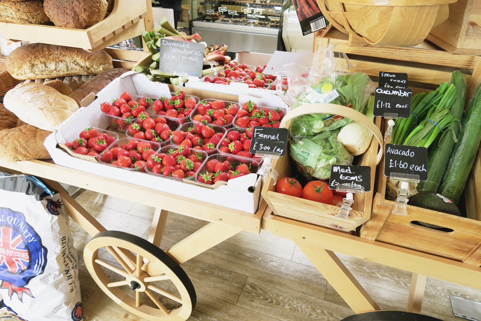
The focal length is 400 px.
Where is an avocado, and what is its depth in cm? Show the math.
Pixel: (434, 202)
Opposite edges: (411, 196), (459, 209)
Size in pixels = √((459 − 411)² + (209 − 196)²) = 50 px
Physical size ≈ 11.2 cm
Distance from the camera = focal length × physical size ÷ size in pixels = 400 × 11.2 ÷ 50 = 89.6 cm
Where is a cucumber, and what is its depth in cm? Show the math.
Pixel: (445, 139)
Opposite edges: (429, 189), (463, 76)
Size in pixels = √((463 − 429)² + (189 − 76)²) = 118 px
Physical size ≈ 30.2 cm
Distance from the camera = focal length × physical size ÷ size in pixels = 400 × 30.2 ÷ 118 = 102.4 cm
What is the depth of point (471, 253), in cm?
86.8
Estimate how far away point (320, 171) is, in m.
1.007
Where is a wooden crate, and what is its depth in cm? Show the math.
Pixel: (317, 208)
Opposite edges: (272, 210), (375, 171)
Size in pixels = √((375 − 272)² + (210 − 171)²) = 110 px
Physical size ≈ 25.1 cm
Distance from the camera = focal length × physical size ÷ size in pixels = 400 × 25.1 ÷ 110 = 91.3 cm
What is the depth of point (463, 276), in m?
0.894
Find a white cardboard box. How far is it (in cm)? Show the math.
Pixel: (169, 186)
Opposite edges: (71, 116), (258, 205)
Size in pixels = √((258 − 71)² + (205 − 116)²) = 207 px
Physical size ≈ 57.4 cm
Distance from the camera = focal length × physical size ÷ size in pixels = 400 × 57.4 ÷ 207 = 110.9 cm
